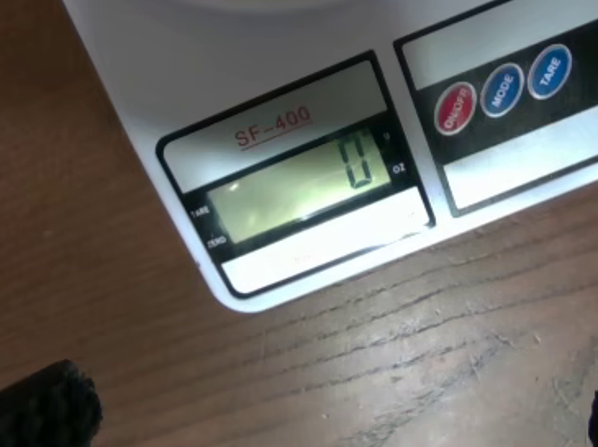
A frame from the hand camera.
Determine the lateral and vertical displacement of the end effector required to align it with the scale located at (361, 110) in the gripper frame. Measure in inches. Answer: Right 0.2 in / up 1.2 in.
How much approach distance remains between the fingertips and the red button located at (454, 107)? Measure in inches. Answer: Approx. 3.2 in.
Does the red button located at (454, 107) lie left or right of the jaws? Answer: Right.
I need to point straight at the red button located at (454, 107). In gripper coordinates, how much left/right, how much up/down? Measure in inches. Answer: Right 1.2 in / up 1.3 in.
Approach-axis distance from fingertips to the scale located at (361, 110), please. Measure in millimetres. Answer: Approx. 78 mm.
